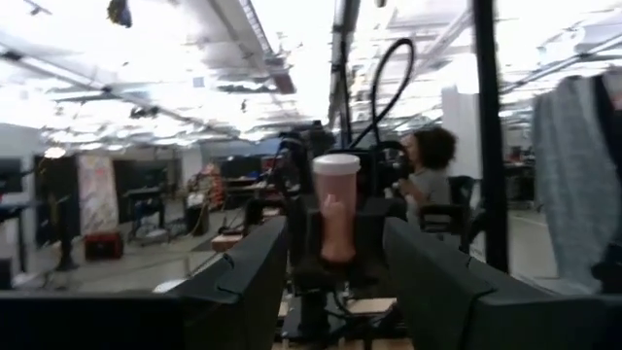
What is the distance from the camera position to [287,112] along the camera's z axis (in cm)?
545.7

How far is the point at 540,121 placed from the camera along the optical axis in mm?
2779

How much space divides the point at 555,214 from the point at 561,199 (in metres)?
0.145

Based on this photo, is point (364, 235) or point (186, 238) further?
point (186, 238)

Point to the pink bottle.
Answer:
[334,210]

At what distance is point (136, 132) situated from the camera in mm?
5248

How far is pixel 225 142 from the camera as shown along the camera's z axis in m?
5.463

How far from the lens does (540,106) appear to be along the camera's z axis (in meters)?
2.752

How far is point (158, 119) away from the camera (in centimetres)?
528.8

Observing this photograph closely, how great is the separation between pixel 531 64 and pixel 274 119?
3814mm

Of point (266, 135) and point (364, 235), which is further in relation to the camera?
point (266, 135)

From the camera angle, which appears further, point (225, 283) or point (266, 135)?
point (266, 135)

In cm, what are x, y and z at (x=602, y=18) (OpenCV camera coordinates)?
(337.5, -184.9, 364.6)

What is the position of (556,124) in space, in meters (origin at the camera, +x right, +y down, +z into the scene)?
(2.002, -0.431, 2.560)

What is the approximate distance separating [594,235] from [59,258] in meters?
5.445

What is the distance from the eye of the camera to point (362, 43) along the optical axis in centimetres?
408.1

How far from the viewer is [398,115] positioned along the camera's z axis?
4736mm

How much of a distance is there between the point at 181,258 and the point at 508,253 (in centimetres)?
433.5
